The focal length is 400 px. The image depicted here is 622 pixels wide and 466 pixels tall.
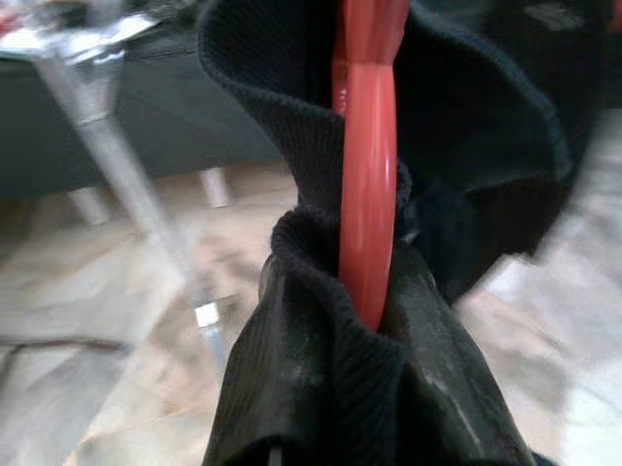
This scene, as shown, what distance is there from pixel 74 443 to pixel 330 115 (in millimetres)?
975

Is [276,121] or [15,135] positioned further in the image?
[15,135]

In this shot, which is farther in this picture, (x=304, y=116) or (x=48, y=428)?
(x=48, y=428)

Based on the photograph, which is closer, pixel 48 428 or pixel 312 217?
pixel 312 217

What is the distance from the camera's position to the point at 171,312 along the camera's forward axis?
0.964 m

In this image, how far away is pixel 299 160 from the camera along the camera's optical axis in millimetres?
71

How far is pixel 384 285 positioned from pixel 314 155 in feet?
0.084

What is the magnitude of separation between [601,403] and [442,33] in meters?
0.980

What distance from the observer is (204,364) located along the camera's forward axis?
86.8cm

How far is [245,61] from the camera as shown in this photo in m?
0.069

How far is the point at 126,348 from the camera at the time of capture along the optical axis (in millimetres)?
909

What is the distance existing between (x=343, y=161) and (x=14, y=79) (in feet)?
3.184

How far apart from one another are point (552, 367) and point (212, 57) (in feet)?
3.217

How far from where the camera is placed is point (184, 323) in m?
0.940

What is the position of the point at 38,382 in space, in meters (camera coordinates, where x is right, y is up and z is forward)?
(-0.619, -0.337, 0.868)

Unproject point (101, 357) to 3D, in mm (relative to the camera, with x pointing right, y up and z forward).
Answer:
(-494, -290, 897)

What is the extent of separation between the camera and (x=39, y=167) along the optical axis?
0.891 m

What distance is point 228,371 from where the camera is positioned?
62mm

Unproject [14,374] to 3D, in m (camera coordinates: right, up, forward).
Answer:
(-0.687, -0.324, 0.886)

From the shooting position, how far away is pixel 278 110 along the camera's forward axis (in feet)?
0.213

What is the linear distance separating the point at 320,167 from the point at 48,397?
1.038 meters
